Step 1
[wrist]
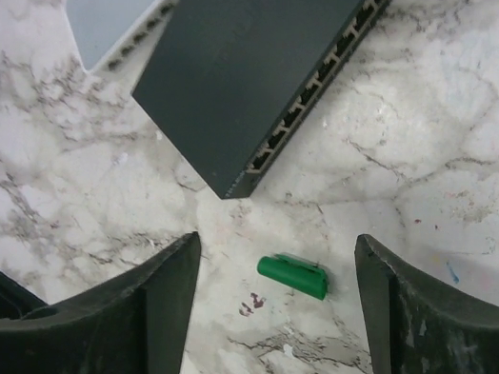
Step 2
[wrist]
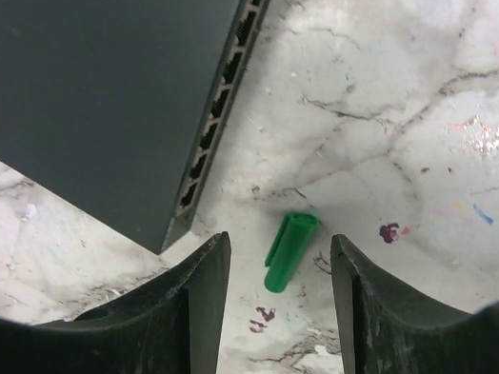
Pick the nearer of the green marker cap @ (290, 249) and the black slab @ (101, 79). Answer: the black slab
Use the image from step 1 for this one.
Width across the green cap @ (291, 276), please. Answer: 17 mm
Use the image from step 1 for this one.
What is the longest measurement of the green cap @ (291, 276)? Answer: 41 mm
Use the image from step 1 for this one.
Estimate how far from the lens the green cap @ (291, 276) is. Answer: 201 mm
